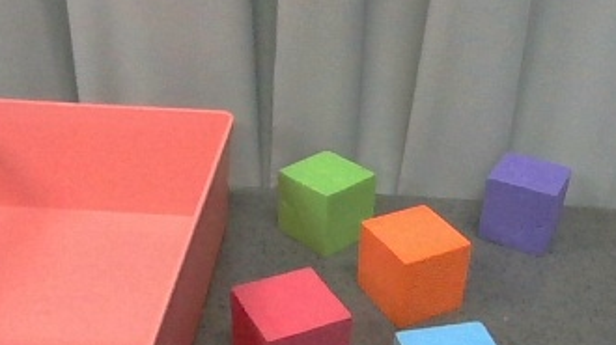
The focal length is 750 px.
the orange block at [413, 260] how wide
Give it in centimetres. The estimated width of the orange block at [413, 260] is 9.3 centimetres.
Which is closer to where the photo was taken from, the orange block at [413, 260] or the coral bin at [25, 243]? Comparing how far the orange block at [413, 260] and the coral bin at [25, 243] are from the camera, the nearer is the orange block.
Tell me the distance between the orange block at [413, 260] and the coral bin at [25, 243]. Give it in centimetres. The distance separating the orange block at [413, 260] and the coral bin at [25, 243] is roughly 33.1 centimetres.
